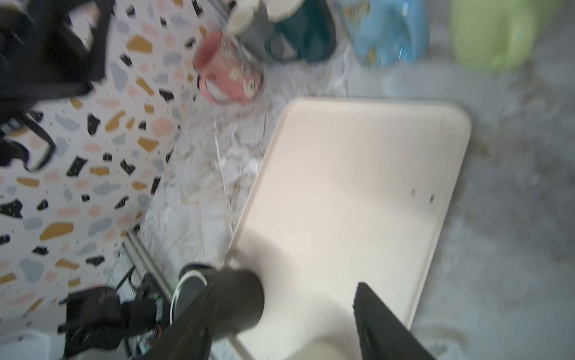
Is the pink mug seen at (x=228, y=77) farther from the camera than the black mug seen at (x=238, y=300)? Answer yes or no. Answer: Yes
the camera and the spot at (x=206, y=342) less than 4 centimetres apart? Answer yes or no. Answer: No
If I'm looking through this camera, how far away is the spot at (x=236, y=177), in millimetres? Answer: It's roughly 421 millimetres from the lens.
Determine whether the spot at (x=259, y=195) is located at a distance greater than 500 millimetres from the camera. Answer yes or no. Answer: No
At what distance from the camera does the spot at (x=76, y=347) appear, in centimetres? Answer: It's roughly 31.4 centimetres from the lens.
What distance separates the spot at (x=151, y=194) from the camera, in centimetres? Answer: It's roughly 66.7 centimetres from the lens.
